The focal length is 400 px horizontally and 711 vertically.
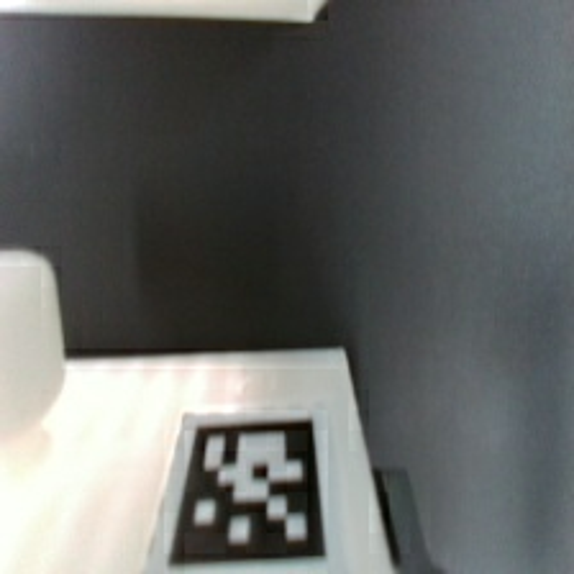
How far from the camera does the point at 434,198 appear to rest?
8.3cm

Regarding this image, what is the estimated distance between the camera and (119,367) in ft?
0.288

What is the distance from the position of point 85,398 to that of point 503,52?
0.301 ft

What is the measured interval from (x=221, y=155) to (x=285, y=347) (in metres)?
0.027

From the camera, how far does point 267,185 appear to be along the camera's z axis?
0.269 ft

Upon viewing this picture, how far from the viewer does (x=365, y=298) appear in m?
0.086

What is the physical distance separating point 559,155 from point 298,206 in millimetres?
53

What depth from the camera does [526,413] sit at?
9.1 centimetres

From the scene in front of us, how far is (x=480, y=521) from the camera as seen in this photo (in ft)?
0.314

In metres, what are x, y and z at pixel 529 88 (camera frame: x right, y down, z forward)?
(0.046, -0.021, 0.079)

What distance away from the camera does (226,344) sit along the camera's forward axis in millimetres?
88

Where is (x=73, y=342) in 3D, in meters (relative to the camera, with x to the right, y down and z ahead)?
(-0.047, 0.007, 0.088)

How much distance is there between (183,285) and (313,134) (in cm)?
3.3

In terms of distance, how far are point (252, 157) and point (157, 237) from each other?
22mm

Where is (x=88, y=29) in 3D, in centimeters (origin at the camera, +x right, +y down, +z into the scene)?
(-3.8, -2.7, 7.7)

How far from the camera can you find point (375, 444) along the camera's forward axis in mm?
92

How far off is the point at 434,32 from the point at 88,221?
0.235 feet

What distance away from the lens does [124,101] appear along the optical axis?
0.260 feet
